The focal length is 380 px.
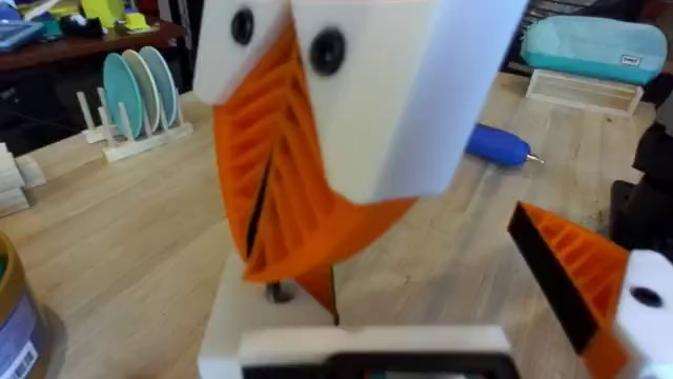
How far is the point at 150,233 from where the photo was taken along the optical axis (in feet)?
1.347

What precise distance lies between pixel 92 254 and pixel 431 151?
0.399 meters

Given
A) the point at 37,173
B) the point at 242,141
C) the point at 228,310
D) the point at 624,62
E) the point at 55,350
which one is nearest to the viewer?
the point at 228,310

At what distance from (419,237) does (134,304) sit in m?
0.287

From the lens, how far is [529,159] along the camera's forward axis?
0.568 meters

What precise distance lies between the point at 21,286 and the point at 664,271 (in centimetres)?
33.1

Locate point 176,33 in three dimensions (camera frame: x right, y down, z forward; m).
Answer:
(-0.594, -0.603, 1.443)

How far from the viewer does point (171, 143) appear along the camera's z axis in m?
0.562

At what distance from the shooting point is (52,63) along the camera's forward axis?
4.412 ft

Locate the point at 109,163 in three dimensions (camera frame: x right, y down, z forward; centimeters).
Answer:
(-30.0, -4.0, 51.4)

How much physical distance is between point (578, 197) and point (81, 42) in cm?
147.4

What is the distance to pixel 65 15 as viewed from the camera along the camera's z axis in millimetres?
1282

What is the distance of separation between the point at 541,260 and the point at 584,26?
75.6 cm

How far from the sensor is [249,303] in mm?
112

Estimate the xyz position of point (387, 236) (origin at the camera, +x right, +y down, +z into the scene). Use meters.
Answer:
(0.059, 0.047, 0.421)

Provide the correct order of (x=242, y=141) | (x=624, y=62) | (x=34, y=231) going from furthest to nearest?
(x=624, y=62) > (x=34, y=231) > (x=242, y=141)

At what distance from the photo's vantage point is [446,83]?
0.084 metres

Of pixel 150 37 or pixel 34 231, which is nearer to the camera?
pixel 34 231

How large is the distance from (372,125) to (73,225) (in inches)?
17.36

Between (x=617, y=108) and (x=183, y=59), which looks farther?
(x=183, y=59)

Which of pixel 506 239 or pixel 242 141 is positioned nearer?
pixel 242 141

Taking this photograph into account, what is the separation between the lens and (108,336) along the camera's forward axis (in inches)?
12.24

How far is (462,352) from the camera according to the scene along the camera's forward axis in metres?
0.081
